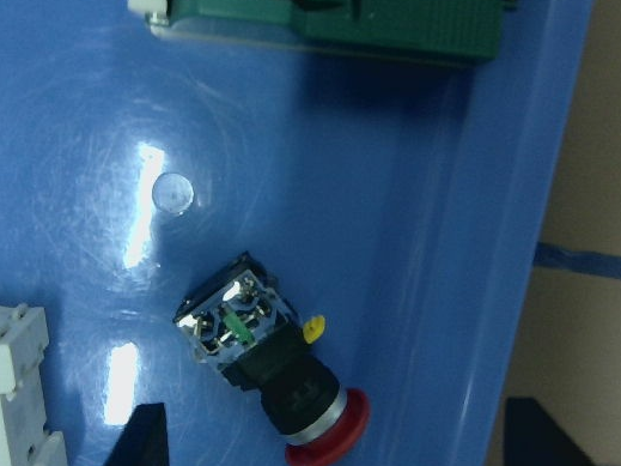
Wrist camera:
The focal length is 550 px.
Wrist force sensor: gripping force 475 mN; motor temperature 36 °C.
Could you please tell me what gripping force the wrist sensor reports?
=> 475 mN.
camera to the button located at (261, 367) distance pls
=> 19.7 centimeters.
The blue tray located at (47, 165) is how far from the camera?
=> 20.1 centimeters.
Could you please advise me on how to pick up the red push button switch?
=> Grip it gently by its sturdy black body, avoiding pressing the red cap or squeezing the exposed terminals.
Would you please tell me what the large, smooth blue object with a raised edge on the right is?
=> It is a plastic tray.
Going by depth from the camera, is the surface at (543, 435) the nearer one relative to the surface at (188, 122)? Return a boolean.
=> True
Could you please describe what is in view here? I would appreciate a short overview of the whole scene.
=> A blue plastic tray holds a red-capped push button switch, with part of a green object at the top and part of a white one at the left. Dark gripper fingertips show at the bottom edge, and a brown surface with a dark blue strip is visible on the right.
